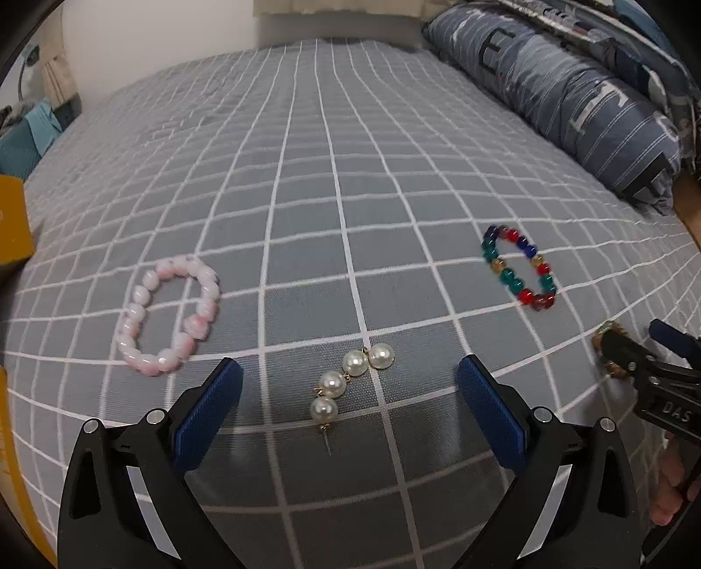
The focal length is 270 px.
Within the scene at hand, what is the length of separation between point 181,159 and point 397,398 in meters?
0.330

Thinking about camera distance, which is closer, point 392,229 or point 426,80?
point 392,229

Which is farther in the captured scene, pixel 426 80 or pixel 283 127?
pixel 426 80

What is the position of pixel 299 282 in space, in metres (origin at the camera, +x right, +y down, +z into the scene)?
(-0.027, -0.003, 0.147)

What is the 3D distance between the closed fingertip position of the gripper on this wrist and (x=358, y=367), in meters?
0.015

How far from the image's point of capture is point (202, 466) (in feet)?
0.281

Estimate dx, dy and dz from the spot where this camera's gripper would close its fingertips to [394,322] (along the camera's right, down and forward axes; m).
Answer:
(0.024, -0.017, 0.004)

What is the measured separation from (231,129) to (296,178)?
0.626 ft

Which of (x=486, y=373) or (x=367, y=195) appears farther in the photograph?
(x=367, y=195)

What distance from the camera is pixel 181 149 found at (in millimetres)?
269

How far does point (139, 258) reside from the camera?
0.154 m

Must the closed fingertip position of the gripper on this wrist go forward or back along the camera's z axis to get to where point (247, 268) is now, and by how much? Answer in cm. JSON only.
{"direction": "forward", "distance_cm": 2.1}

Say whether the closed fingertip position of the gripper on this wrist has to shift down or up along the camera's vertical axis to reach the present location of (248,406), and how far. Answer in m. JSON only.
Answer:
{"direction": "down", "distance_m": 0.018}

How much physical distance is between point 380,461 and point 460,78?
0.887 metres

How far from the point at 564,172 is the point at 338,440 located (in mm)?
455

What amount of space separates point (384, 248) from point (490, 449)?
12.8cm

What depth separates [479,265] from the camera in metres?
0.160

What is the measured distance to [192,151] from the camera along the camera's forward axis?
0.262 metres

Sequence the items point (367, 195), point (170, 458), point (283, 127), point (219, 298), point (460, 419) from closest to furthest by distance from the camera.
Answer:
point (170, 458) < point (460, 419) < point (219, 298) < point (367, 195) < point (283, 127)

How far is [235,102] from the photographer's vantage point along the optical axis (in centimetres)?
38.2

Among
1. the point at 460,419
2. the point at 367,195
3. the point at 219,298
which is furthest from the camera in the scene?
the point at 367,195

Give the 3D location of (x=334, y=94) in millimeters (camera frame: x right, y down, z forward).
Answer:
(-27, -357, 405)

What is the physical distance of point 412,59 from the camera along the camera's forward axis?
1.900 ft

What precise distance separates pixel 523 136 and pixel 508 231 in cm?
36.3

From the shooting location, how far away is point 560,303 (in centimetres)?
14.5

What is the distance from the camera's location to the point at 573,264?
0.549 feet

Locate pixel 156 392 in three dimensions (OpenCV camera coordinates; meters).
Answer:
(-0.096, 0.053, 0.102)
